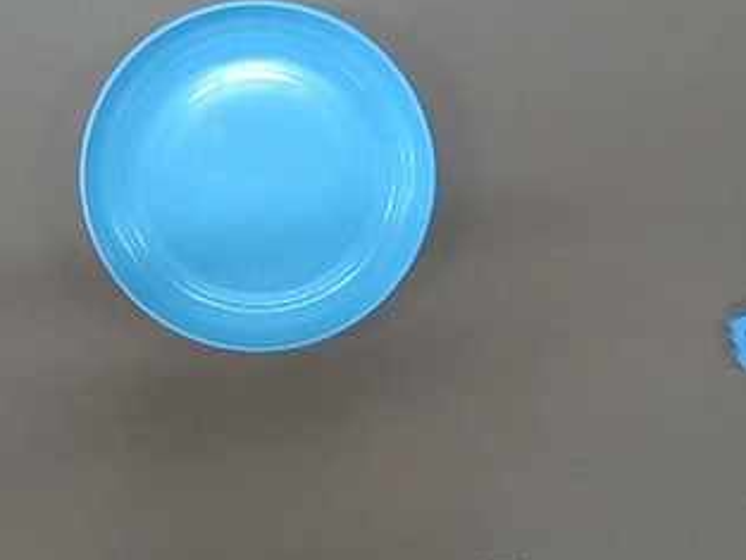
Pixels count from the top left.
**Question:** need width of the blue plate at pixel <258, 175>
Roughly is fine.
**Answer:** 0.20 m

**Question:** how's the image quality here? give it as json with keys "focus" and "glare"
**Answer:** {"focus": "a bit soft", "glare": "some shiny reflections"}

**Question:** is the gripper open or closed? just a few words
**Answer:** can't tell, no gripper in view

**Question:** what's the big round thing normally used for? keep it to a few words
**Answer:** serving or eating food

